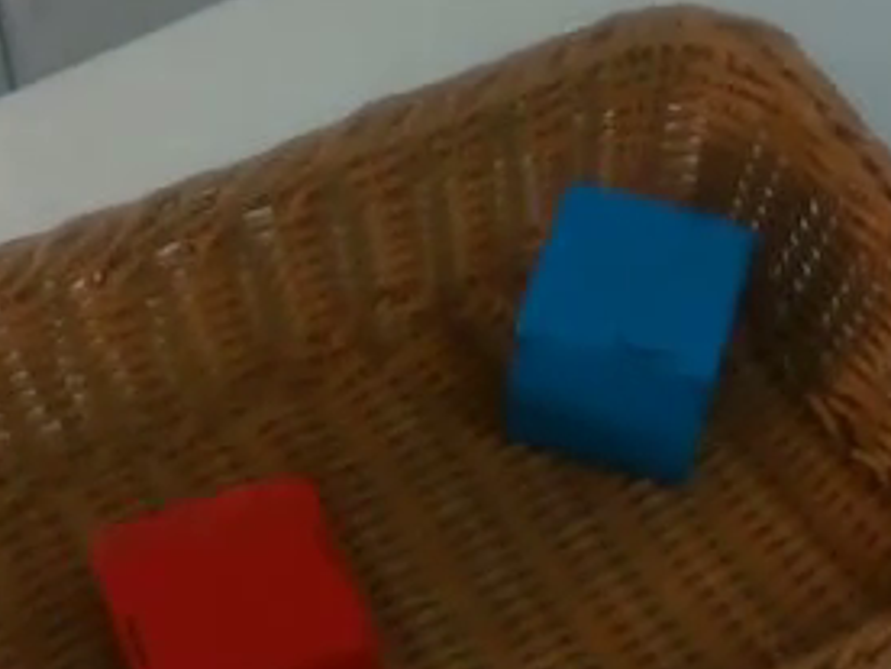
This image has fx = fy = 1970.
The length of the blue cube at [637, 279] is about 6.8 centimeters.
To fit around the blue cube at [637, 279], the fingers should spread 4.9 centimeters.
